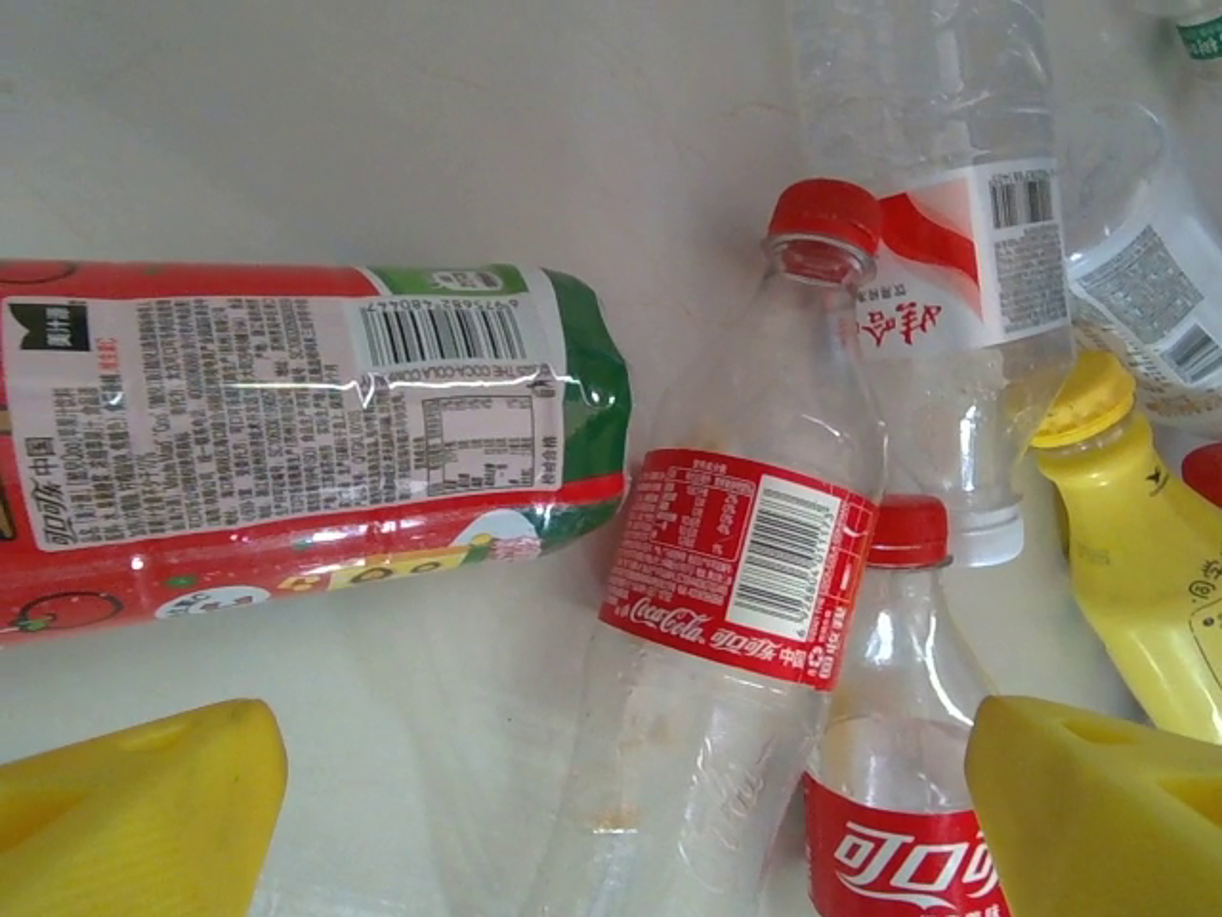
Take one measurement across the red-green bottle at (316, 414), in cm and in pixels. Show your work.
True size ≈ 5.4 cm
Opposite edges: (316, 266), (316, 591)
Apparent size = 591 − 266 = 325 px
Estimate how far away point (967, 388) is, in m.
0.215
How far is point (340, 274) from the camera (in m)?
0.129
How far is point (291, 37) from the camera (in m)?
0.167
